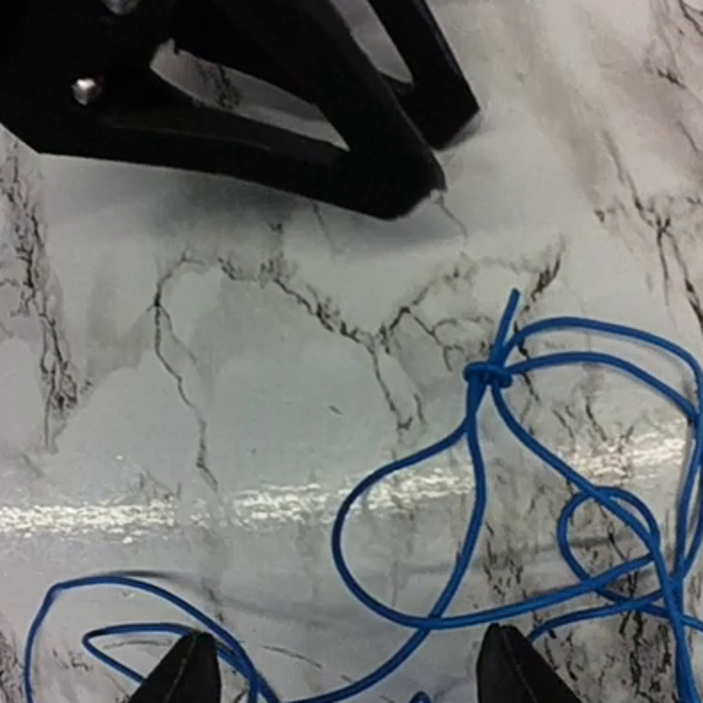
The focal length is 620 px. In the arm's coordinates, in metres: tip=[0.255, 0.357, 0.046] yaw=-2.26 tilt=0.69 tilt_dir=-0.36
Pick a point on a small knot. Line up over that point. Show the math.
Small knot: pixel (495, 374)
Spot straight below the gripper: (390, 617)
Gap right in the picture ≈ 0.024 m
Gap up in the picture ≈ 0.052 m
Picture right, in the arm's axes = (cos(yaw), sin(yaw)) = (cos(-2.26), sin(-2.26)) = (-0.636, -0.772)
Picture up, in the arm's axes = (-sin(yaw), cos(yaw)) = (0.772, -0.636)
Move = gap right × picture right + gap up × picture up = 0.024 × (-0.636, -0.772) + 0.052 × (0.772, -0.636) = (0.025, -0.052) m
Goal = tip + move = (0.255, 0.357) + (0.025, -0.052) = (0.280, 0.305) m
Distance to move = √(0.025² + (-0.052)²) = 0.058 m
Lined up to begin with (within 0.02 m)? 0.058 ≥ 0.02, so no
